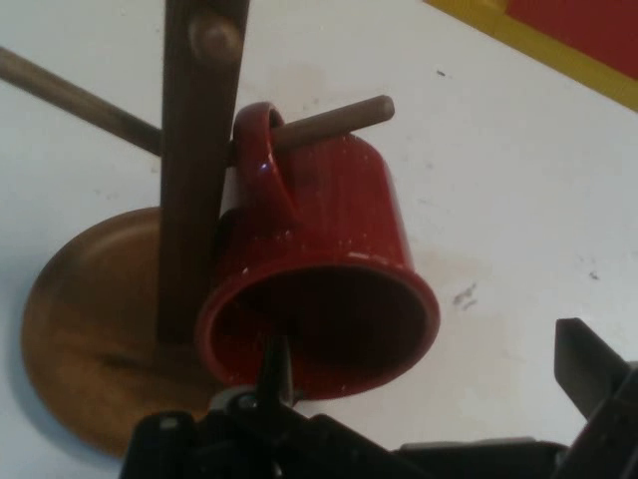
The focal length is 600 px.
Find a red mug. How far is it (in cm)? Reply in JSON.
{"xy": [355, 299], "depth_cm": 30.5}
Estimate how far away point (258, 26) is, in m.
0.523
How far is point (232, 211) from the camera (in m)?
0.242
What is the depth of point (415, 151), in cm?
46.7
